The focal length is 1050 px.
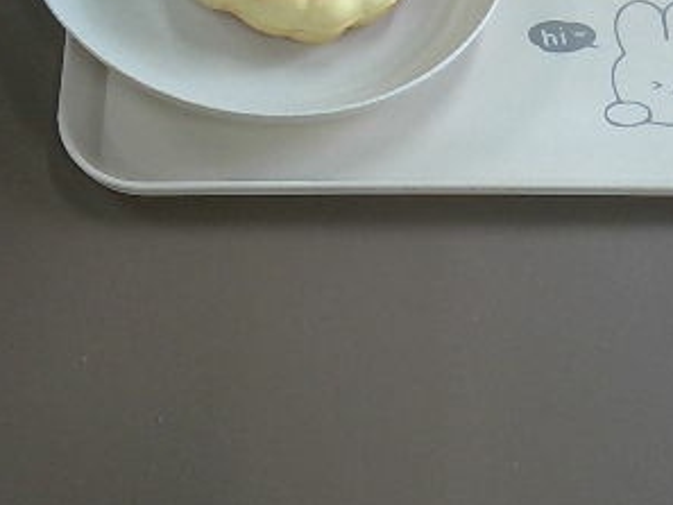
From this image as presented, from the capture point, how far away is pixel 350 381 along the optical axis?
38.2cm

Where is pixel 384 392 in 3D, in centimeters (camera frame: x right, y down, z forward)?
(1.7, 5.1, 38.1)

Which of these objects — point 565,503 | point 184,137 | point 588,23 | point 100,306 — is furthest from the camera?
point 588,23

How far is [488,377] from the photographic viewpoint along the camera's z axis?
38.3 cm

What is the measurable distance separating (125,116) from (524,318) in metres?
0.175

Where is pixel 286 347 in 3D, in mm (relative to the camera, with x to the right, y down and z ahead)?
(-18, 35, 388)

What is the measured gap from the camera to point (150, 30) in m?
0.432

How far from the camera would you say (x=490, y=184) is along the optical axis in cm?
40.4

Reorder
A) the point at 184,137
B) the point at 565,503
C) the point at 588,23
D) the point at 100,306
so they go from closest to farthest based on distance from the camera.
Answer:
the point at 565,503 < the point at 100,306 < the point at 184,137 < the point at 588,23

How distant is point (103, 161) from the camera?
0.415 metres

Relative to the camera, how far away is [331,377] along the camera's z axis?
0.383 meters

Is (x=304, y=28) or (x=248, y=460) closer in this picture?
(x=248, y=460)

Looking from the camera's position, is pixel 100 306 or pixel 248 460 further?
pixel 100 306

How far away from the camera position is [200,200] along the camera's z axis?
0.414 metres

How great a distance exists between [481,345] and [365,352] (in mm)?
43

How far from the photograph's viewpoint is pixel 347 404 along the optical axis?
0.378m

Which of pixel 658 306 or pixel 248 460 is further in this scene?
pixel 658 306

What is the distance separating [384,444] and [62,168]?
0.546 ft

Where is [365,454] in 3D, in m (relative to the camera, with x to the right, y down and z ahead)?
(0.010, 0.072, 0.371)

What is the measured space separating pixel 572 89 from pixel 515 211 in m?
0.061

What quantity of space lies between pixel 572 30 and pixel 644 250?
10.3 centimetres

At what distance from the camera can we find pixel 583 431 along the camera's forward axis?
1.229 ft

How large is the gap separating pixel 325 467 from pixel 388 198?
11.1 centimetres
